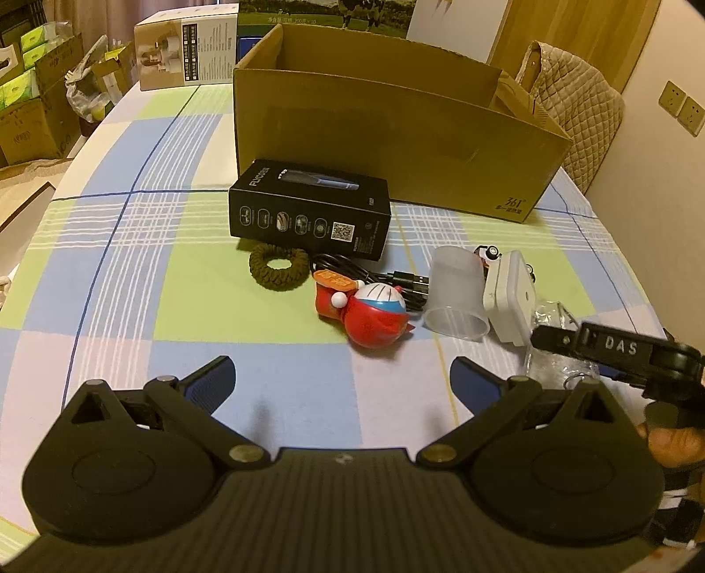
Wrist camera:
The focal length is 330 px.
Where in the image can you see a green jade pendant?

There isn't a green jade pendant in this view.

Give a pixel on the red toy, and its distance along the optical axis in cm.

<370, 317>, 21.1 centimeters

